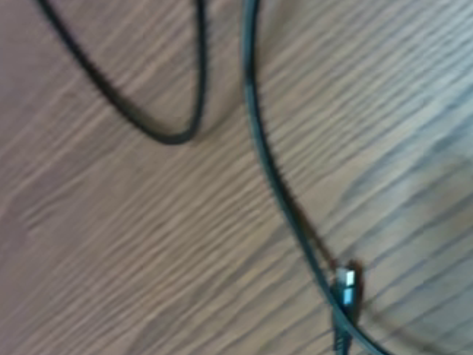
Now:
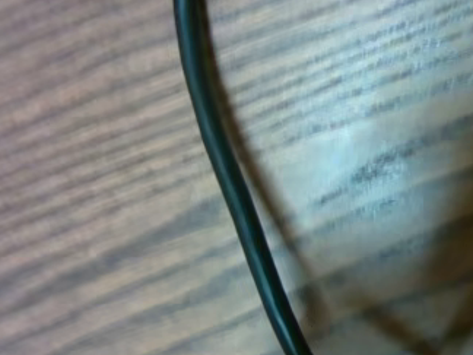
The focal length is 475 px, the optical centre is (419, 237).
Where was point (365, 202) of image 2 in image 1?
[351, 210]
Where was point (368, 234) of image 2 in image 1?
[357, 226]
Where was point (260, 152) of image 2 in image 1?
[299, 196]
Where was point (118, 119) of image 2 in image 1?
[236, 195]
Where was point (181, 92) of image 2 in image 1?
[259, 176]
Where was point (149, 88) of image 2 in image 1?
[245, 177]
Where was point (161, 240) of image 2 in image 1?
[266, 250]
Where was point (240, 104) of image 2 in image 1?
[284, 175]
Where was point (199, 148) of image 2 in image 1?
[272, 200]
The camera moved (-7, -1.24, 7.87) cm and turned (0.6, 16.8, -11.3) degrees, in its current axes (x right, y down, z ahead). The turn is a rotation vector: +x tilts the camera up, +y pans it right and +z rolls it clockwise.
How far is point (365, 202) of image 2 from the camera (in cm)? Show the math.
Match in image 1: (351, 210)
Lens distortion: small
Corrected for the turn = (351, 210) rotated by (-0.6, -16.8, 11.3) degrees = (206, 184)
Parallax in x = 206 − 365 = -159 px
Pixels from centre = 206 − 419 = -213 px
Depth = (focal length × move right − pixels from centre × move ahead) / parallax = (475 × (-7) − (-213) × 7.87) / (-159) = (-3325 − (-1676.31)) / (-159) = -1648.69 / (-159) = 10.4 cm
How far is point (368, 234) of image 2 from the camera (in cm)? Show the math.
Match in image 1: (357, 226)
Lens distortion: small
Corrected for the turn = (357, 226) rotated by (-0.6, -16.8, 11.3) degrees = (209, 203)
Parallax in x = 209 − 368 = -159 px
Pixels from centre = 209 − 419 = -210 px
Depth = (focal length × move right − pixels from centre × move ahead) / parallax = (475 × (-7) − (-210) × 7.87) / (-159) = (-3325 − (-1652.7)) / (-159) = -1672.3 / (-159) = 10.5 cm
